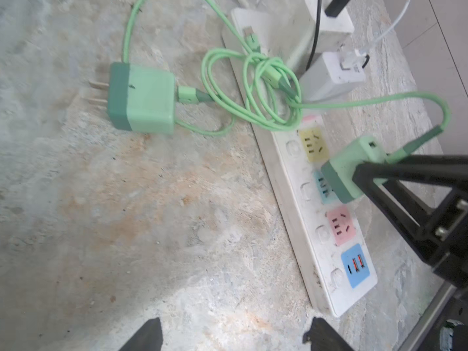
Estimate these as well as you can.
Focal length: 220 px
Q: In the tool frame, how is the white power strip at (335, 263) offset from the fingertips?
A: Right by 97 millimeters / down by 65 millimeters / forward by 107 millimeters.
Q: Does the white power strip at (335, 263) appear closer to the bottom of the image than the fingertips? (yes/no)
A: No.
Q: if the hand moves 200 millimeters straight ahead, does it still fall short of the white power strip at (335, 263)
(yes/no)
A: No.
